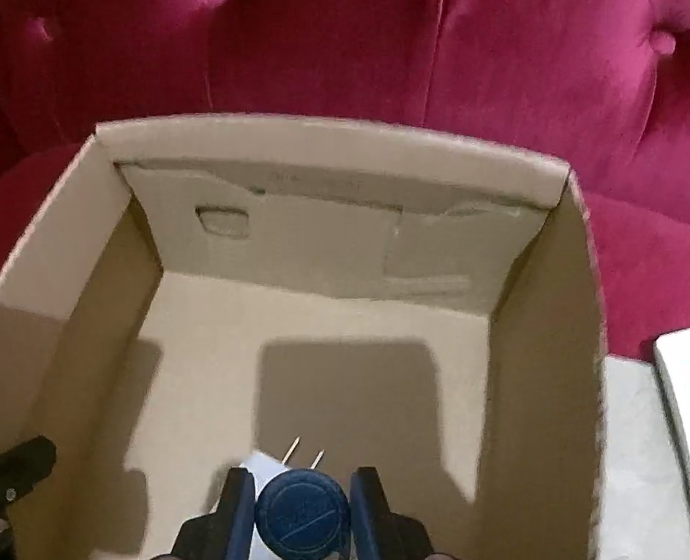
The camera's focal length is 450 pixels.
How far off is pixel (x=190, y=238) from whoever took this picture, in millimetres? Roughly 243 mm.
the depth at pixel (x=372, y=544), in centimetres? That's 7.9 cm.
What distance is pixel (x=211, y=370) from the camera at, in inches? The depth is 9.1 in.
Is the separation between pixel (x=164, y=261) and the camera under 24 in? Yes.
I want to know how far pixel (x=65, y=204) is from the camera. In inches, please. It's about 6.7 in away.
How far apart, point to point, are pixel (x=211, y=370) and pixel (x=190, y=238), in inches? It comes to 2.9 in.
